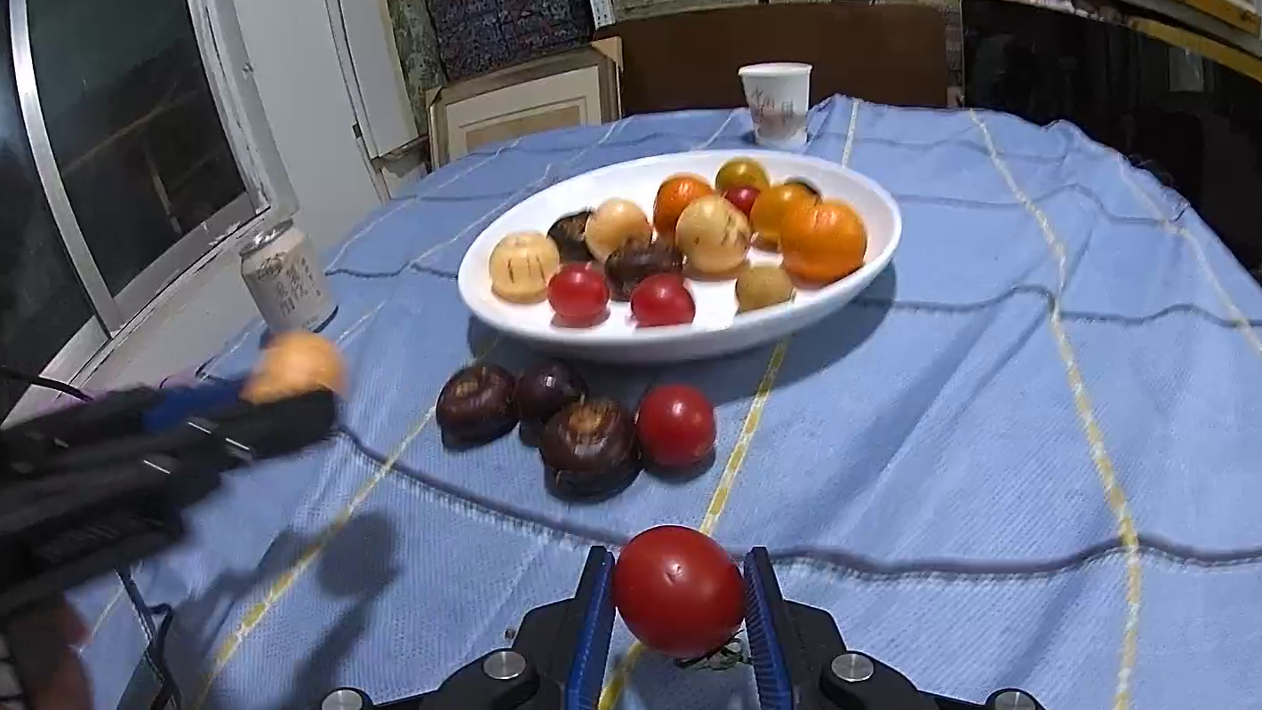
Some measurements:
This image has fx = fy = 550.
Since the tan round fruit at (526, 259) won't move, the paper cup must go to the left in the image to meet it.
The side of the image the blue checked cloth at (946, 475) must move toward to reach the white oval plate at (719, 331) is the left.
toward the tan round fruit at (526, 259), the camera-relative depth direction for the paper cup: closer
